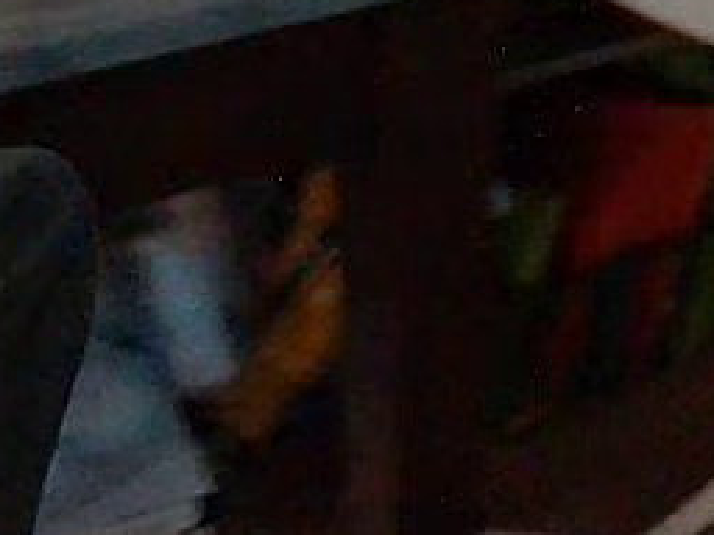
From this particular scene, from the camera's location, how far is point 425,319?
0.571m

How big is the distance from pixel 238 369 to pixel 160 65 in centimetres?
58.7

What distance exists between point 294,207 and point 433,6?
1.391ft

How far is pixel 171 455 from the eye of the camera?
860 mm

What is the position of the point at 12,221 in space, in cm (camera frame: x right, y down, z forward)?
(-2.6, -0.4, 8.5)

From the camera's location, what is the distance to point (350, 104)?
479mm

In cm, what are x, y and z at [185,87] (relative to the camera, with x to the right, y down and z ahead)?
(-6.5, -6.9, 42.4)

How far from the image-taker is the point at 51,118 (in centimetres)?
39.8

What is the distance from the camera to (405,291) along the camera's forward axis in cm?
55.4

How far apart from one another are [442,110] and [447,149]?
0.022 metres

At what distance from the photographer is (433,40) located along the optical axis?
0.480 m

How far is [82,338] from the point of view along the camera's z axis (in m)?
0.103

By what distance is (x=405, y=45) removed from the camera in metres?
0.475

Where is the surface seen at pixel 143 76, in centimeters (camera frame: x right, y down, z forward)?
(-7.8, -7.1, 41.0)

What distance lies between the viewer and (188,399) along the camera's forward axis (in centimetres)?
98.5
